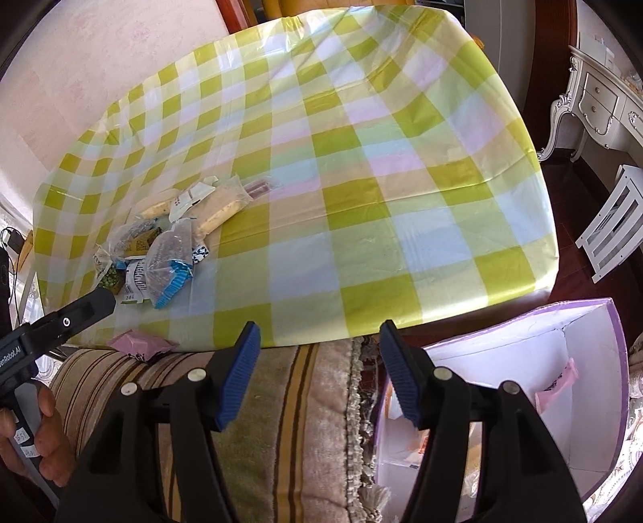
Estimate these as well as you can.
what depth is point (351, 212) at
1: 0.222 m 2: 0.341 m
Answer: 1
How far back from the lens is point (289, 293)?
1: 1.871 m 2: 0.198 m 3: 0.885 m 4: 0.418 m
Answer: 2
Of point (160, 174) and point (425, 152), which one is farther from the camera?
1: point (160, 174) 2: point (425, 152)
Answer: 1
Compared with point (124, 141), is point (287, 283) closer to the camera?
1: No 2: Yes
Answer: 2
